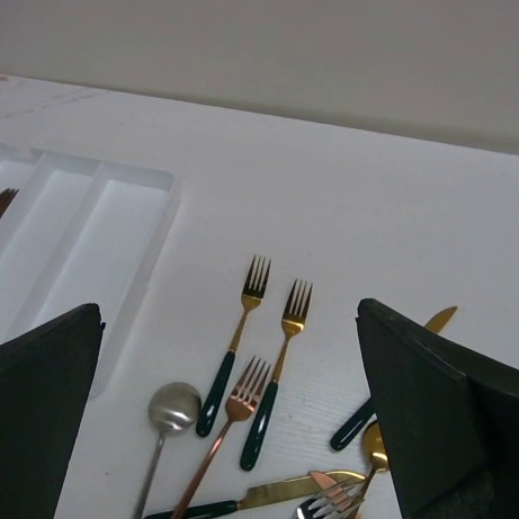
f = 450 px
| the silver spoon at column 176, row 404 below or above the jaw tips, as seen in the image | below |
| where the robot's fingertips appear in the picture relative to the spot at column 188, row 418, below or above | above |
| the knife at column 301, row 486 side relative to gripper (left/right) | right |
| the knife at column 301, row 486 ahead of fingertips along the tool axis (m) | 0.009 |
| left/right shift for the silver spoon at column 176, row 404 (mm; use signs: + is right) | -58 |
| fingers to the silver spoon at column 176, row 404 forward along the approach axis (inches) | 3.1 |
